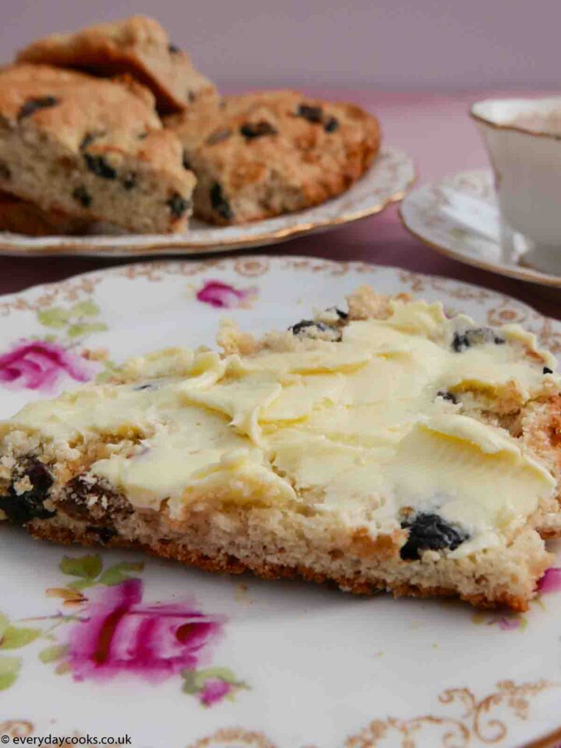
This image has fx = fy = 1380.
viewer distance to the raisin at (93, 502) (m) = 0.248
viewer distance to the scone at (272, 153) (m) = 0.420
viewer distance to the spot at (54, 622) (m) = 0.235
viewer distance to the spot at (340, 511) (m) = 0.237
viewer distance to the spot at (174, 323) (m) = 0.329
viewer distance to the spot at (527, 595) (m) = 0.230
